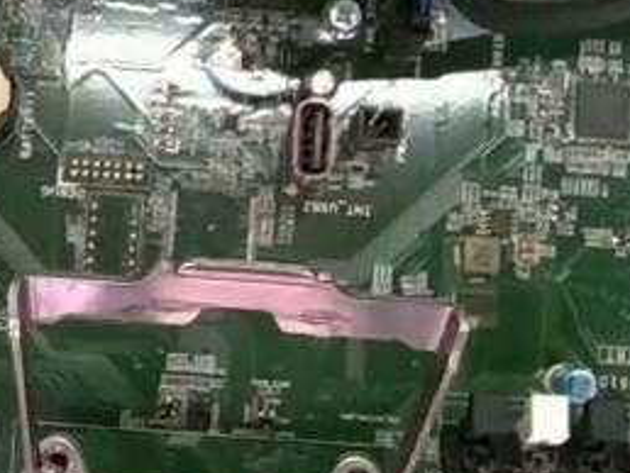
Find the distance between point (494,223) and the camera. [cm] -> 19
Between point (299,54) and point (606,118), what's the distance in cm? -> 6
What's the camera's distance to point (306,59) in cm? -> 19
